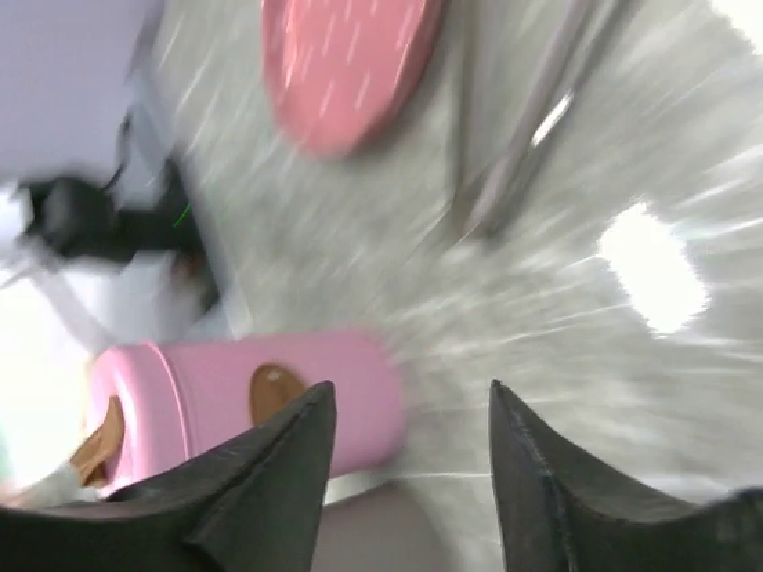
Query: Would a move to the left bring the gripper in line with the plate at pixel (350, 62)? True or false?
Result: true
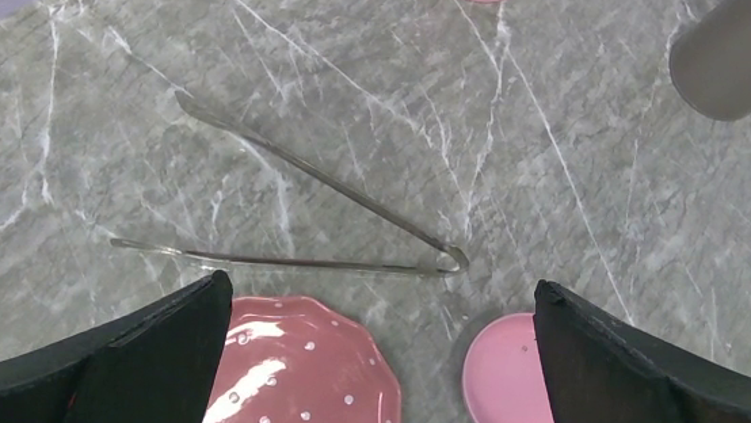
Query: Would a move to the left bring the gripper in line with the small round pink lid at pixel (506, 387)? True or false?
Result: false
